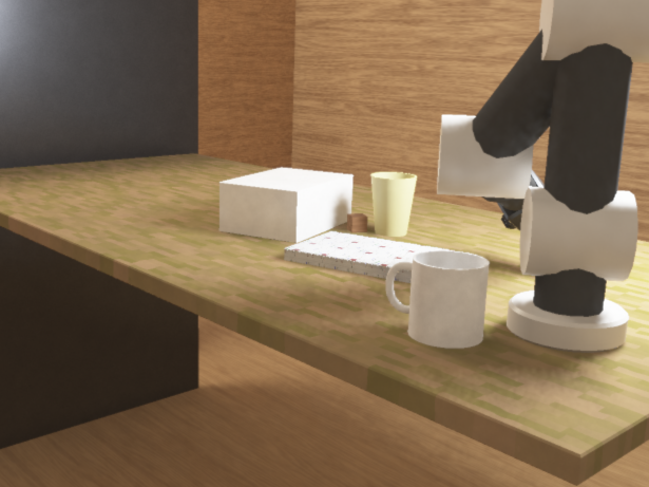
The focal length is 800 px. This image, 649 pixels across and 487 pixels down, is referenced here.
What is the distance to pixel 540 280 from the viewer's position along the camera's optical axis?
38.43 inches

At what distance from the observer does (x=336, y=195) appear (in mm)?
1536

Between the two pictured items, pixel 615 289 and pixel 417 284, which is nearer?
pixel 417 284

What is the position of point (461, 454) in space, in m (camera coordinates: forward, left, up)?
(2.371, -0.402, -0.619)

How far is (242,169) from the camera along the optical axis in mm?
2244

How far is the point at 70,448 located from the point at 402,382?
1.738 metres

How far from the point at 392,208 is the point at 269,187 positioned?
9.03 inches

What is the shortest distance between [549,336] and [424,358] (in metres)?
0.156

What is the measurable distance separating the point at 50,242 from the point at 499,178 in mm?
822

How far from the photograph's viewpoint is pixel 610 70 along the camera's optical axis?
2.914 feet

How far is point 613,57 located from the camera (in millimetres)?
885

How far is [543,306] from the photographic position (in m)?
0.973

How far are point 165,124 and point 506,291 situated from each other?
1549 millimetres

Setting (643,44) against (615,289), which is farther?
(615,289)

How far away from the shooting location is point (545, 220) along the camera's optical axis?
928mm

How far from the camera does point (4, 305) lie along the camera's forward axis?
2205 mm

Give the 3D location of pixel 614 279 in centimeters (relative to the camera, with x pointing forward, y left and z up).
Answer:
(95.9, -34.2, -4.2)

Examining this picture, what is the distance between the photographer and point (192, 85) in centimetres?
249.2

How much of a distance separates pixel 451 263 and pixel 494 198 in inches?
6.36

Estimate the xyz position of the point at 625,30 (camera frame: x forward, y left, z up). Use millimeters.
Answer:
(867, -321, 228)
